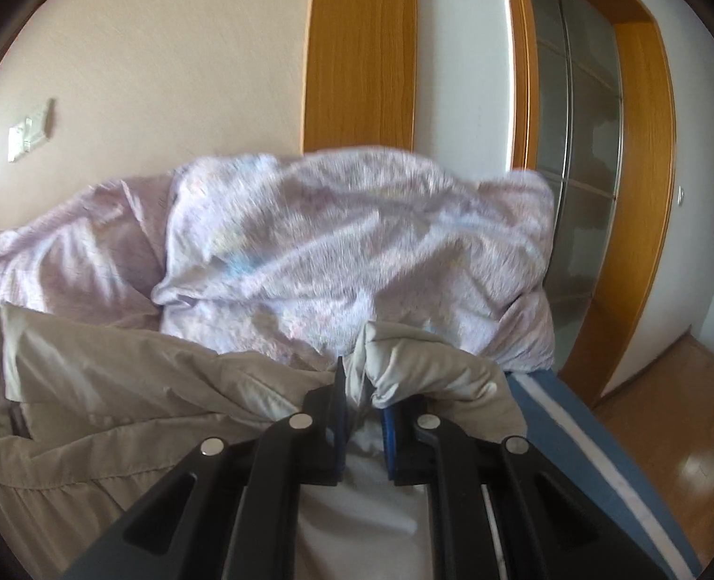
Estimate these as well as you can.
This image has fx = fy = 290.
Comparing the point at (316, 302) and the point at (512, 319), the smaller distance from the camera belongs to the point at (316, 302).
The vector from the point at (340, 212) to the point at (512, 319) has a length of 27.6 cm.
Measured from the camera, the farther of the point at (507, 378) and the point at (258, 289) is the point at (507, 378).
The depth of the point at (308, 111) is 34.2 cm.
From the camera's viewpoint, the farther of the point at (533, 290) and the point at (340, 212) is the point at (533, 290).
